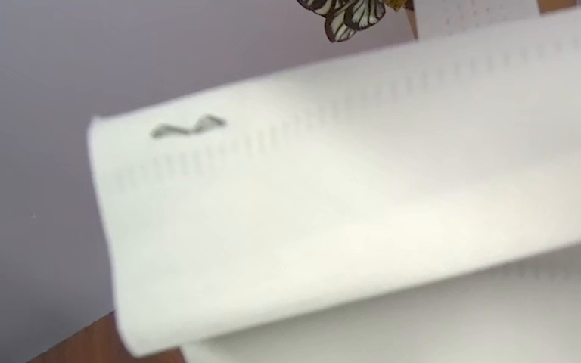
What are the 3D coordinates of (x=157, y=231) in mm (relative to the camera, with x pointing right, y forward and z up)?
(-18, 85, -7)

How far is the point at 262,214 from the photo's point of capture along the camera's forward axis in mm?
79

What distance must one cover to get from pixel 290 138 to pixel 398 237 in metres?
0.024

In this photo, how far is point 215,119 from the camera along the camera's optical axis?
0.298ft

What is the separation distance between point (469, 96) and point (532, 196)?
0.018 m

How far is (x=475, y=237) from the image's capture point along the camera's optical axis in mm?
65

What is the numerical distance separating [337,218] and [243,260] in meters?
0.014

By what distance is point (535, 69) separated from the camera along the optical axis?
0.069 meters

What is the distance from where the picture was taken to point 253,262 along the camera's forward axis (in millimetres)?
77

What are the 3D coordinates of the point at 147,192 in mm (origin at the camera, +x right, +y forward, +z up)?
(-20, 89, -2)

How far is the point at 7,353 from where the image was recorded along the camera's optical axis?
65.0 cm

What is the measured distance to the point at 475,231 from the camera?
0.065m

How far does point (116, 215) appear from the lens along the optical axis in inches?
3.52

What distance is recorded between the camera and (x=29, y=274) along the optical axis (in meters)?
0.625

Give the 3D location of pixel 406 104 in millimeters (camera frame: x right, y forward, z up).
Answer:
(18, 78, 11)
